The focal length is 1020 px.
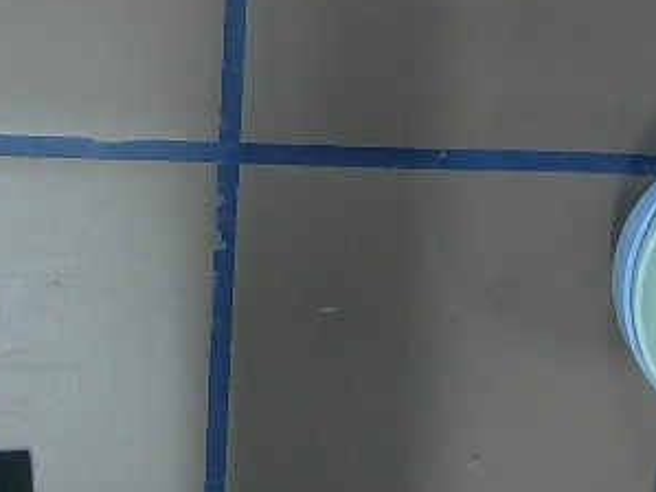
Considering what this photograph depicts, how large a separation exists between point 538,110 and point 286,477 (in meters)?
0.22

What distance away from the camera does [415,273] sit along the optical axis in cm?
50.3

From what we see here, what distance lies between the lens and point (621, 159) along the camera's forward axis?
1.665ft

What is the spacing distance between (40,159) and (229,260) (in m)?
0.10

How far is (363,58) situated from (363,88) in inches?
0.57

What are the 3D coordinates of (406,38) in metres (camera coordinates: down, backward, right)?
(-0.098, -0.480, 0.037)

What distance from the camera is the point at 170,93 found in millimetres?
469

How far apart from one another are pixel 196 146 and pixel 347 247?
8.8 centimetres

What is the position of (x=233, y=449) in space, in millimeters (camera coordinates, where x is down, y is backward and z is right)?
(99, -506, -47)

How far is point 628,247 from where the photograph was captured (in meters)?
0.47

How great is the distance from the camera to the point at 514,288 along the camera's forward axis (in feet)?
1.68

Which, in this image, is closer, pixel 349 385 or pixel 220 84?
pixel 220 84

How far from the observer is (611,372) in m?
0.53

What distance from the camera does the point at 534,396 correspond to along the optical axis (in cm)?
52.4

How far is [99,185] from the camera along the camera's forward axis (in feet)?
1.55

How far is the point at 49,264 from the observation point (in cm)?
47.6

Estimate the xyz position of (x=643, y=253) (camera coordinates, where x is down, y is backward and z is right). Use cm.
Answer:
(0.2, -45.2, 13.4)

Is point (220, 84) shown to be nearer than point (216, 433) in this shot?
Yes

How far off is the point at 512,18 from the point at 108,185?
8.14 inches

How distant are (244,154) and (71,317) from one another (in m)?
0.11
